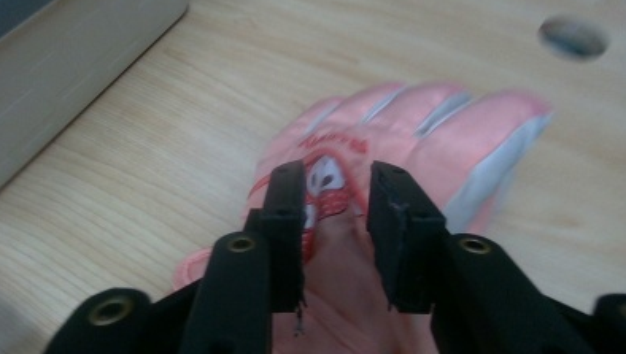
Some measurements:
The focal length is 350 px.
Weighing the point at (180, 84) against the point at (466, 273) for camera distance, the nearer is the point at (466, 273).
The camera is separated from the point at (625, 167) by 22 centimeters.
Along the camera's viewing axis, the point at (24, 278) is 18 centimeters out.
In this photo, of the point at (555, 46) and the point at (107, 18), the more distant one is the point at (555, 46).
distance from the point at (24, 278) to the point at (625, 167) is roughly 36 centimeters
The segment joining the point at (466, 273) and the point at (555, 46) has a length of 29 centimeters.
